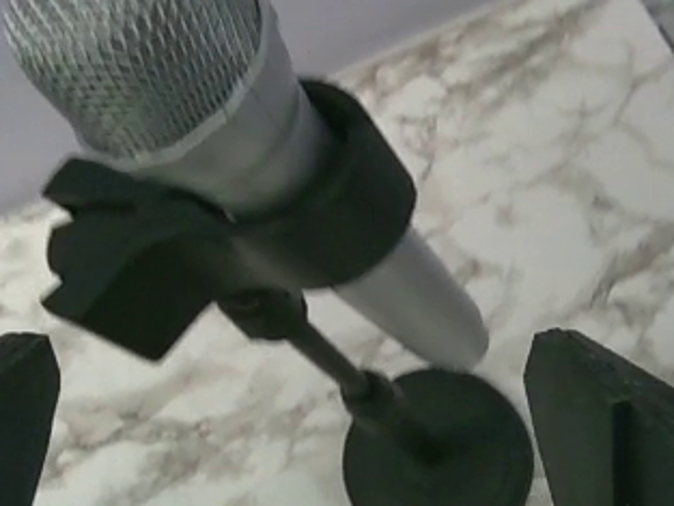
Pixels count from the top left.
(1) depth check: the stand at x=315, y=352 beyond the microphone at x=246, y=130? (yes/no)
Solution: yes
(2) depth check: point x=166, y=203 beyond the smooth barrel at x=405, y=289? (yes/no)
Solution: no
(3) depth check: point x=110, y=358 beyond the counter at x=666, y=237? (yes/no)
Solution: yes
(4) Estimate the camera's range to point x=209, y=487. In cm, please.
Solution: 53.5 centimetres from the camera.
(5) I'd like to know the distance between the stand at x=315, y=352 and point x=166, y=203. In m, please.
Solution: Looks like 0.115 metres.
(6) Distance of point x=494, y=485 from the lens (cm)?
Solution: Close to 46.5 centimetres.
